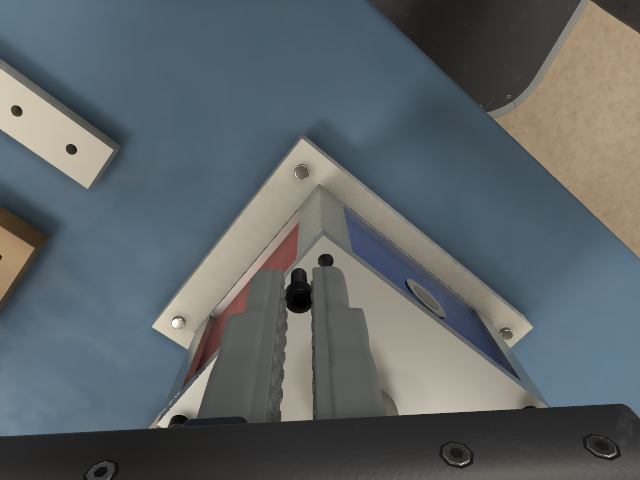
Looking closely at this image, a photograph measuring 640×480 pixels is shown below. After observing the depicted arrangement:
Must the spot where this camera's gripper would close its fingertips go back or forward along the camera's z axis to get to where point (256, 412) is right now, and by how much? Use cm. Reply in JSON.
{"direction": "back", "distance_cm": 6.8}

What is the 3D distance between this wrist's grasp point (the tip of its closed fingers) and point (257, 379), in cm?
6.0

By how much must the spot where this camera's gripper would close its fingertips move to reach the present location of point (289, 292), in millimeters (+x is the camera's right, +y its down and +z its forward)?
(-3, -1, -5)

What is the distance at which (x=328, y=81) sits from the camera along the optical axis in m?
0.27

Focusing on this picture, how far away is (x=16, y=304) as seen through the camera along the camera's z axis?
320 mm

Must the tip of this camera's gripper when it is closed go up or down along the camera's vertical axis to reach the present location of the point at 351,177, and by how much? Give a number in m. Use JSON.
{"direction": "up", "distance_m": 0.056}

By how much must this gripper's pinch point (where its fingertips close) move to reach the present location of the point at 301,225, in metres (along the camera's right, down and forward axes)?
(-0.002, -0.026, 0.081)

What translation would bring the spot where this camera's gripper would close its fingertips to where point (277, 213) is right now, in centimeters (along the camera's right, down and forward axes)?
(-1.9, -3.5, 12.0)

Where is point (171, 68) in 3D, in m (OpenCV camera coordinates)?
(-0.085, -0.098, 0.267)

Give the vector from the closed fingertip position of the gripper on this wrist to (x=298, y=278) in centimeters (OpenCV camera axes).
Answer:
(-0.1, -0.5, 0.6)

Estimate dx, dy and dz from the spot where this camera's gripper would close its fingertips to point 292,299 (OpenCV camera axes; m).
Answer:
(-0.002, 0.002, 0.000)

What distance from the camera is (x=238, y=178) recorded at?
11.45 inches

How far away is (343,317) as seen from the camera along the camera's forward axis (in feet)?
0.41

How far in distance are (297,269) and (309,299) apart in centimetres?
2.0

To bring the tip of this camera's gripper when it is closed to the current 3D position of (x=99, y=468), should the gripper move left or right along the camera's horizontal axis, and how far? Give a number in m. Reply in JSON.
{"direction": "left", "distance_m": 0.024}

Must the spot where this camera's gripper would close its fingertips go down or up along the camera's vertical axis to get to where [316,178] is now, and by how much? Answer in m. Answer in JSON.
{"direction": "up", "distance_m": 0.055}

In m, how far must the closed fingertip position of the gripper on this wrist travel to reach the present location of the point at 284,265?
0.08

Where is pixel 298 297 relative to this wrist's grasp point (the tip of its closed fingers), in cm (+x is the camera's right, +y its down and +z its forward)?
(0.0, 0.1, -0.1)
